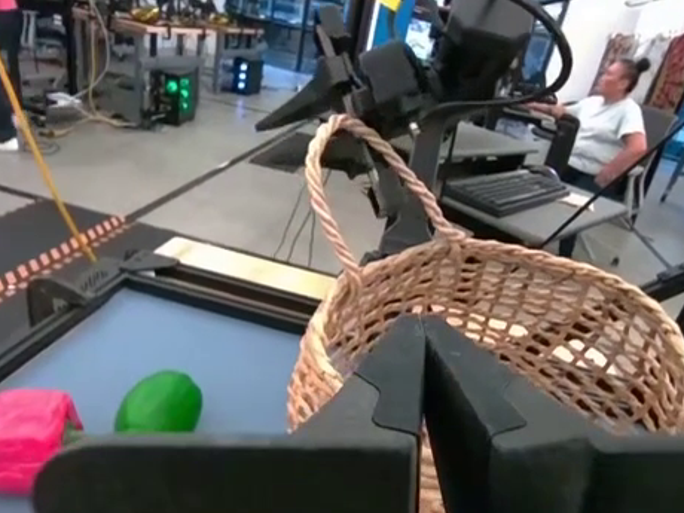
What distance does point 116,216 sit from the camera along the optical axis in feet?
9.125

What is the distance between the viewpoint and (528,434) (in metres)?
0.056

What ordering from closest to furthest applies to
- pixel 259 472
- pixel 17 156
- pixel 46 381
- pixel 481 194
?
pixel 259 472, pixel 46 381, pixel 481 194, pixel 17 156

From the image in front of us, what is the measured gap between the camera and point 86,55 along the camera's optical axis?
429.9 centimetres

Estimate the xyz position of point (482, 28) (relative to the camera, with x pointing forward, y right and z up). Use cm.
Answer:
(33.5, 10.0, 16.2)

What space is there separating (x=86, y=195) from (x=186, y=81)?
2.045 m

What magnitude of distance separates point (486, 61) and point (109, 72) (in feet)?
15.880

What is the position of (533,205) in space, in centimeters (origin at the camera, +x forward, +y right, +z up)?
(116.5, 47.4, 12.5)

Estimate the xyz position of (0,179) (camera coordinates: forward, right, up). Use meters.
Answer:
(2.940, -2.009, 0.456)

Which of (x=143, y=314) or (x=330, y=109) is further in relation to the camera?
(x=143, y=314)

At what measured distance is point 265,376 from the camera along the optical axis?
569 millimetres

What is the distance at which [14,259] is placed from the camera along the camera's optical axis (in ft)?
7.268

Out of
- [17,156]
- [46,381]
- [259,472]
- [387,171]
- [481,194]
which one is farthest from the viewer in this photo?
[17,156]

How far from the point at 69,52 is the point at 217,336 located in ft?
14.941

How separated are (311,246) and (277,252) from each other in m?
0.230

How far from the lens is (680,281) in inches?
20.63

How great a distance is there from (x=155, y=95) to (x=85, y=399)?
4.605 metres

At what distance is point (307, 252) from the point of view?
111.90 inches

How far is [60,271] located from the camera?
7.206 ft

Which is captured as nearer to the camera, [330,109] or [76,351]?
[330,109]

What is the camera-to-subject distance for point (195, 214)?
3011 millimetres

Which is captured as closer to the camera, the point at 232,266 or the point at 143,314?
the point at 143,314

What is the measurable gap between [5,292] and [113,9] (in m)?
3.373
